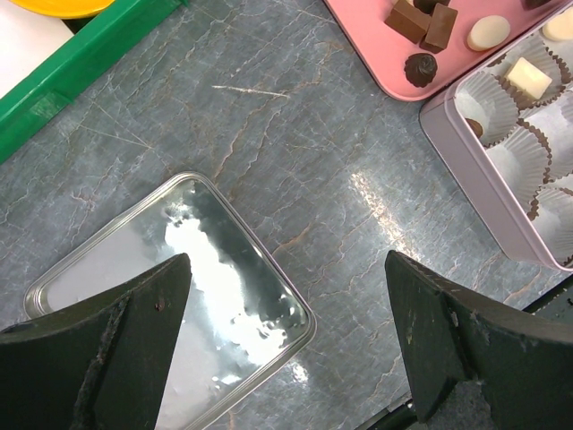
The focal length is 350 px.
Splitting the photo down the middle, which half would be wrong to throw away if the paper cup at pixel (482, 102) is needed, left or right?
Right.
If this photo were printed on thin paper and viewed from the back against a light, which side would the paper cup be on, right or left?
Left.
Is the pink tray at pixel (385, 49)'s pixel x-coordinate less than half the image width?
No.
